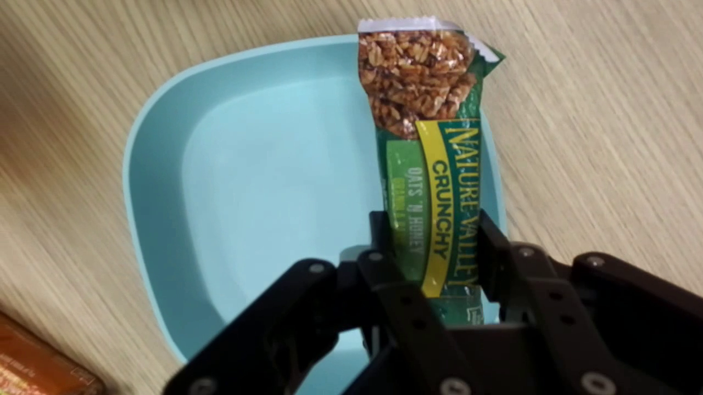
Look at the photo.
What's the camera's distance to the green Nature Valley granola bar seen at x=434, y=164 (cm)? Reply in plain English.
Answer:
About 14.3 cm.
At what distance from the camera does the light blue plate seen at x=263, y=191 appear (cm)? Reply in plain English.
Answer:
It's 22.7 cm away.
How long would a straight line from the light blue plate seen at x=263, y=191 to the green Nature Valley granola bar seen at x=434, y=164 be (cm)? Reply in plain English.
Answer:
My estimate is 11.6 cm.
Which one is closer to the lens, the spot at x=272, y=73 or the spot at x=107, y=254, in this image? Reply in plain English.
Answer:
The spot at x=272, y=73 is closest.
Say the depth of the spot at x=21, y=129. Give it in cm. Reply in plain English.
Answer:
The camera is 23.5 cm from the spot at x=21, y=129.
When you look at this picture and think about how far things are from the camera, which would you say is nearer, the spot at x=459, y=108 or the spot at x=172, y=297? Reply in plain English.
Answer:
Pretty sure it's the spot at x=459, y=108.
